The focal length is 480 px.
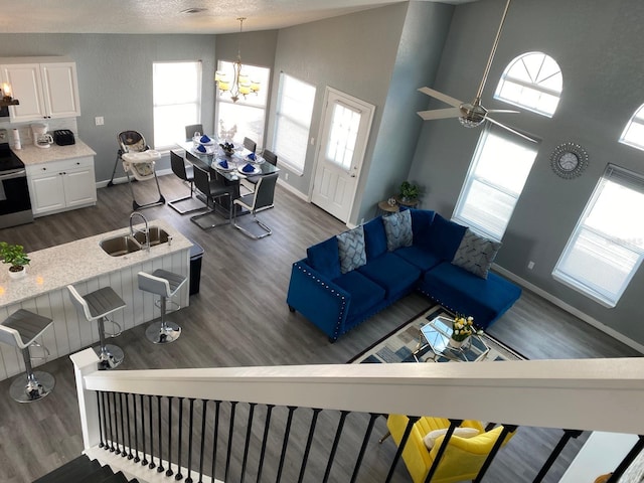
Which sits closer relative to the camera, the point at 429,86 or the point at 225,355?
the point at 225,355

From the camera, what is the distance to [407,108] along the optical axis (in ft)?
24.4

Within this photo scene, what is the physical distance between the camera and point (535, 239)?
279 inches

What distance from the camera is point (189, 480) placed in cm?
246

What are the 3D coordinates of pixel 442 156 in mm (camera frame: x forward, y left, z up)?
(7852, -1975, 1396)

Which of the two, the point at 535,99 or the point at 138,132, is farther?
the point at 138,132

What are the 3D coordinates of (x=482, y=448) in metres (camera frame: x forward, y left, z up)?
(3.58, -1.20, -1.55)

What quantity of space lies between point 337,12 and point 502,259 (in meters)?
4.51

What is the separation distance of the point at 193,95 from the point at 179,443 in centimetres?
753

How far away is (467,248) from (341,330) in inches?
87.7

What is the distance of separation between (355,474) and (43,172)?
22.3 feet

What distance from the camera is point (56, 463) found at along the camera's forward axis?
12.9 ft

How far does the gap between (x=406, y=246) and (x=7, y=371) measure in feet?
16.2

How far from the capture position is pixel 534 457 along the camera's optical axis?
459cm

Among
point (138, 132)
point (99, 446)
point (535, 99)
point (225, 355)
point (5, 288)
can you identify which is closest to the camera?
point (99, 446)

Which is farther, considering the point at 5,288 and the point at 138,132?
the point at 138,132

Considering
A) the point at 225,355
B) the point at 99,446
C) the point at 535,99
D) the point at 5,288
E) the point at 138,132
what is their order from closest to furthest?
the point at 99,446, the point at 5,288, the point at 225,355, the point at 535,99, the point at 138,132

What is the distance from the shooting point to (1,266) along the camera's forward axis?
466 centimetres

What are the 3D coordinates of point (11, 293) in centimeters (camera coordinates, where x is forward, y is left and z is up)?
(438, 284, -47)

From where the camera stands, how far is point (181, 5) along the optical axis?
176 inches

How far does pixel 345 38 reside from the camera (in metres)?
7.30

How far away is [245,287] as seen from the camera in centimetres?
630

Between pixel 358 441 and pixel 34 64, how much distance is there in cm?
622
